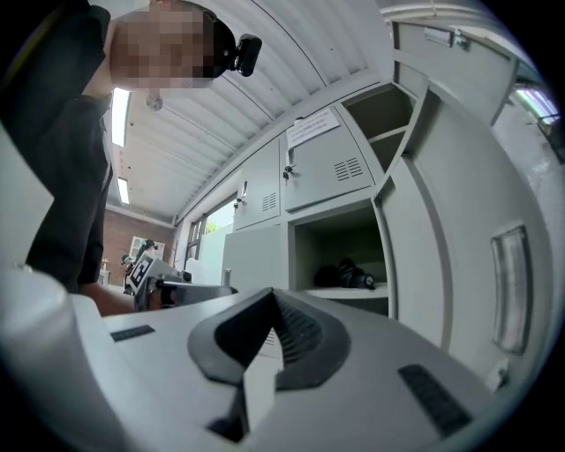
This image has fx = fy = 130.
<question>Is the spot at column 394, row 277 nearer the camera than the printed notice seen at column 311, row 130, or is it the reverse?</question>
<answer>the spot at column 394, row 277</answer>
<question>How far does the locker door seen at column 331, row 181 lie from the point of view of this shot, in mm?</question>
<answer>348 millimeters</answer>
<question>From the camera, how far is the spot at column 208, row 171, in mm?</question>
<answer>2071 millimeters</answer>
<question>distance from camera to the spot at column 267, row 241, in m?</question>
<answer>0.441 meters</answer>
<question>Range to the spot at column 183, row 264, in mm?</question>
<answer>3082 millimeters</answer>
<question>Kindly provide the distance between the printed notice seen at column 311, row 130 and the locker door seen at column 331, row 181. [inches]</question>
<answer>10.5 inches</answer>
